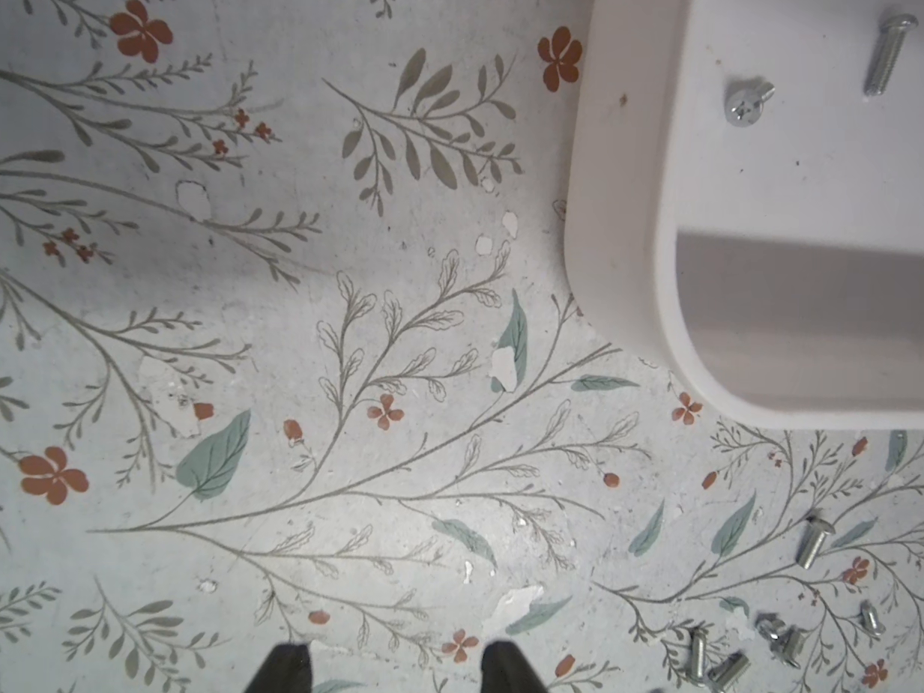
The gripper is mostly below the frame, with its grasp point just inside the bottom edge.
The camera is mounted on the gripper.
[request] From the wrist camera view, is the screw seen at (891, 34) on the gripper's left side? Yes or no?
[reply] no
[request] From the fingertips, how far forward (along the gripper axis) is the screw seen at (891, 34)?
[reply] 15.0 cm
